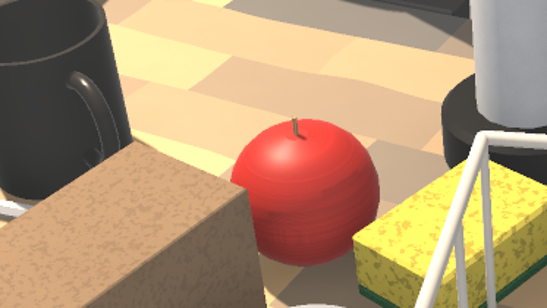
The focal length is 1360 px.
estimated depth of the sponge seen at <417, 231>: 66.0 centimetres
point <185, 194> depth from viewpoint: 64.5 centimetres
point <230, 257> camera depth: 64.9 centimetres
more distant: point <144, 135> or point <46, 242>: point <144, 135>
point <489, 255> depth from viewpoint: 62.3 centimetres
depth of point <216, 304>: 65.2 centimetres
